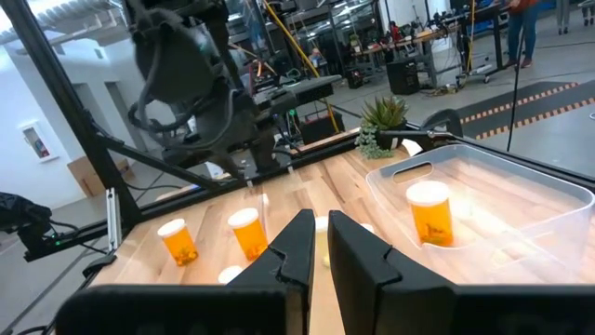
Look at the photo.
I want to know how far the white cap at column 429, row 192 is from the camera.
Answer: Approx. 13.7 in.
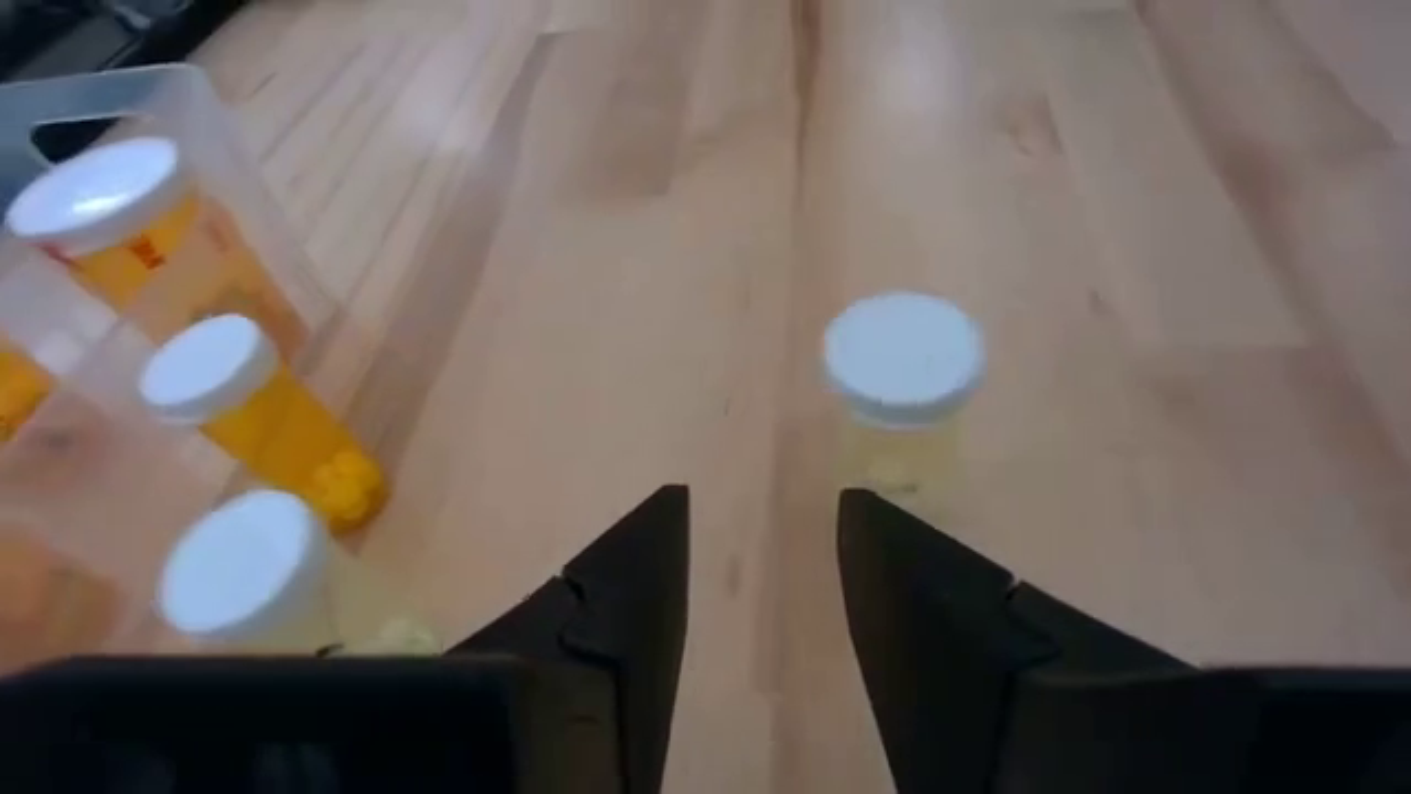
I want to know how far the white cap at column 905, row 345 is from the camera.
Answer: Approx. 4.8 in.
